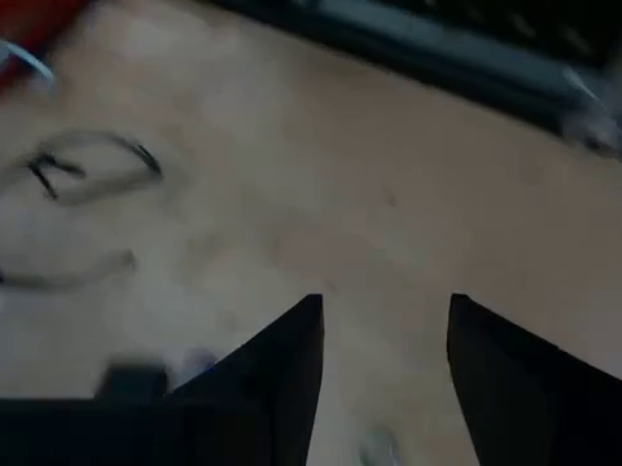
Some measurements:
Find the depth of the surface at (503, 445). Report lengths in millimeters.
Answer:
About 69 mm.
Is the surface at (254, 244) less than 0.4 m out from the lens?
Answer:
yes
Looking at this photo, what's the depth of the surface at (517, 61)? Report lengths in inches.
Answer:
About 10.2 in.
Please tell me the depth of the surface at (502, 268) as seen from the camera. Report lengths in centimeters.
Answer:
I'd estimate 24.0 cm.
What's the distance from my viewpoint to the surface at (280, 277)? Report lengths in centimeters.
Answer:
Around 27.7 cm.
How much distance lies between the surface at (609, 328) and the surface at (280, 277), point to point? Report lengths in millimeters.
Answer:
About 193 mm, straight-line.
